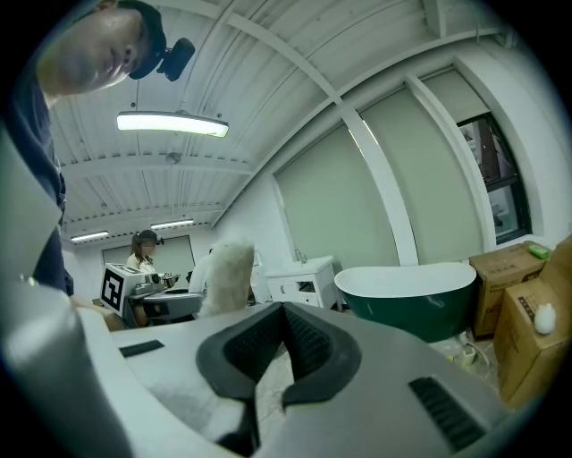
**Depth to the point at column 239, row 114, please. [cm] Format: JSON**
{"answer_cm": 133}

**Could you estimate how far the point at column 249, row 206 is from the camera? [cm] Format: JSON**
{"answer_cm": 293}

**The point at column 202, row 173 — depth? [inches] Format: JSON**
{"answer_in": 85}

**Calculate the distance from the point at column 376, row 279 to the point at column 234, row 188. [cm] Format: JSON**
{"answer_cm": 323}

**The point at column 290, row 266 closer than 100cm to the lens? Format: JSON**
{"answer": false}

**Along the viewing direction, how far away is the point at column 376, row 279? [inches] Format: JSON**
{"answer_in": 49}

